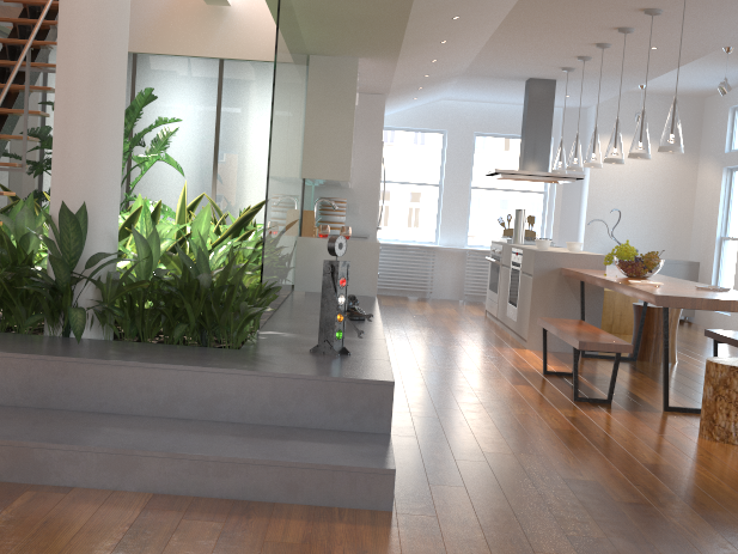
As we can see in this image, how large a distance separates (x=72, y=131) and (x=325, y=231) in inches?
161

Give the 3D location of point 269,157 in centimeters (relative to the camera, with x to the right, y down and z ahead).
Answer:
(-53, -64, 565)

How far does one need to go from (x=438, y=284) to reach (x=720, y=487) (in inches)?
366

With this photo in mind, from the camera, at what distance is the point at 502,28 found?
8259 mm

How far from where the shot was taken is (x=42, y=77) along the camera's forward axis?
30.0 feet

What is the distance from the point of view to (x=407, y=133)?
13.8 m

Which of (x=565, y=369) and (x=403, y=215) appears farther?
(x=403, y=215)

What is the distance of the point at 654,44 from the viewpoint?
8.57 m

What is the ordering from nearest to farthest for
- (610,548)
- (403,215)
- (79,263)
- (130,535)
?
(130,535) < (610,548) < (79,263) < (403,215)

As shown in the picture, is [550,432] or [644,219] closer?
[550,432]

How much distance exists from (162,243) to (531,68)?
5.94 metres

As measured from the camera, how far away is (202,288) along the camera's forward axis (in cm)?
479

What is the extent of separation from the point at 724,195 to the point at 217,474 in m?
9.83

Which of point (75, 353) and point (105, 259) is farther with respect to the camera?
point (105, 259)

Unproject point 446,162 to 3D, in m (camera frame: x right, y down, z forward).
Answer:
(0.99, -1.46, 13.65)

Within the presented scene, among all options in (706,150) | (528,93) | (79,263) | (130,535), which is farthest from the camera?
(706,150)

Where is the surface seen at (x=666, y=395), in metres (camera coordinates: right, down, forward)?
(1.75, 0.70, 6.31)

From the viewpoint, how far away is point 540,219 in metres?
13.8

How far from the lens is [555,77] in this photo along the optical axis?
35.4 feet

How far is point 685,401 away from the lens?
266 inches

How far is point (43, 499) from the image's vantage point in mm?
3546

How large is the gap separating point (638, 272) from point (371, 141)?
402 centimetres

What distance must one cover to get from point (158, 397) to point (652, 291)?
320 cm
